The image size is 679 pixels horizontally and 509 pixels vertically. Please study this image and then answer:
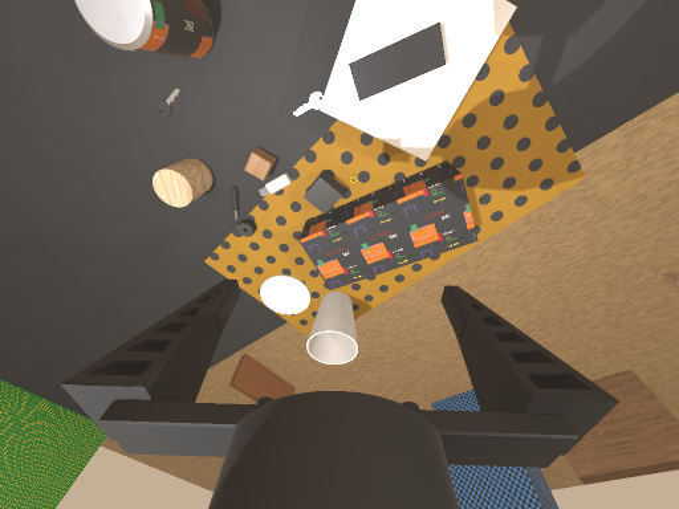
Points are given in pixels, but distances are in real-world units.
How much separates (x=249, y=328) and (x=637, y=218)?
1844mm

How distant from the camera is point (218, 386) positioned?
2371 mm

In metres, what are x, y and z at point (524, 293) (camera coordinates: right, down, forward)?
(1.109, 0.235, 1.614)

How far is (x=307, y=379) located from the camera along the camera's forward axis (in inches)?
87.90

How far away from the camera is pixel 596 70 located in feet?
1.064

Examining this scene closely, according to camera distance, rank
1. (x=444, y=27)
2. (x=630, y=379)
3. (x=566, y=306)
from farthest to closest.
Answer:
(x=630, y=379), (x=566, y=306), (x=444, y=27)

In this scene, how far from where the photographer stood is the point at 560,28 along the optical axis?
12.04 inches

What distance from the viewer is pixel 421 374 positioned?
6.886ft

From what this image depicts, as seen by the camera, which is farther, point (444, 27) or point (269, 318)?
point (269, 318)

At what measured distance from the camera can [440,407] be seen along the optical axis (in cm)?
222.1

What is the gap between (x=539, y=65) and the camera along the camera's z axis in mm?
325

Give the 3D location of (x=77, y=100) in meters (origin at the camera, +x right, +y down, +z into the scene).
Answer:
(-0.367, -0.217, 0.378)

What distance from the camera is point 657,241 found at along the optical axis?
1.383 m

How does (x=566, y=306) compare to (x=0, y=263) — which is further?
(x=566, y=306)

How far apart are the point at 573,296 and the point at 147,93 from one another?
2116 mm

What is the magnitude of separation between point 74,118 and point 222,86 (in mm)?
232

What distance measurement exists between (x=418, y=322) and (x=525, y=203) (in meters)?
1.504
